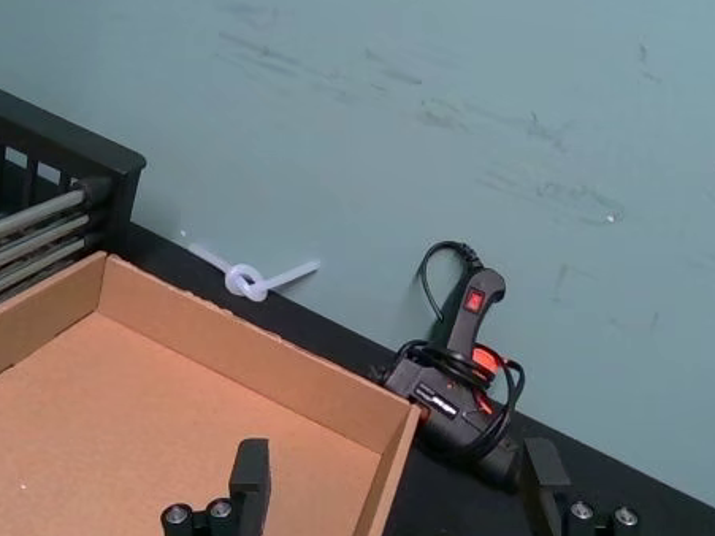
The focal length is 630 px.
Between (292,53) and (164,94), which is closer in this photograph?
(292,53)

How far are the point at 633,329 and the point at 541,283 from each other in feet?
0.205

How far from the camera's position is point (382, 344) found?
44.9 cm

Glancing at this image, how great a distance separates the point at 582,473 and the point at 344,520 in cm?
17.7

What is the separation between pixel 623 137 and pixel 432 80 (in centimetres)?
11.4

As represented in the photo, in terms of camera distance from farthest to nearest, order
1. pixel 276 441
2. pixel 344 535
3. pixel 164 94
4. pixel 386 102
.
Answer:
pixel 164 94
pixel 386 102
pixel 276 441
pixel 344 535

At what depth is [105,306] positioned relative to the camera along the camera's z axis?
0.373m

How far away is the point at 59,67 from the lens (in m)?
0.456

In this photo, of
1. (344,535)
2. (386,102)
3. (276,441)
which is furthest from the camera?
(386,102)

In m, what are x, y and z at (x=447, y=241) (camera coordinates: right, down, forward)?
(0.058, -0.017, 0.402)

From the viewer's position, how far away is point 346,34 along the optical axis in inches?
14.83

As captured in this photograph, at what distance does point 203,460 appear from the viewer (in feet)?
1.005

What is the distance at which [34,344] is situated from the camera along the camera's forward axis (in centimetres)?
32.8

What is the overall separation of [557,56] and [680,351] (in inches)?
7.60

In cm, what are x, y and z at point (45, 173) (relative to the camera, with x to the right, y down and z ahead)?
(-23.0, -7.0, 46.5)

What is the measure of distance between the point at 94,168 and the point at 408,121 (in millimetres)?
184

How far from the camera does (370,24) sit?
0.370 meters

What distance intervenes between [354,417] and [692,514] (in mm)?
237

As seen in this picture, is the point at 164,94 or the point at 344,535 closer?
the point at 344,535

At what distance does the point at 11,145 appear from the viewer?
1.181 feet

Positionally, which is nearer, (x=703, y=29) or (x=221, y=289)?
(x=703, y=29)

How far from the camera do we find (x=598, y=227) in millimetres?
366

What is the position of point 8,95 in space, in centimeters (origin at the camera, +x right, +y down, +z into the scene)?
(-21.2, -10.5, 38.2)
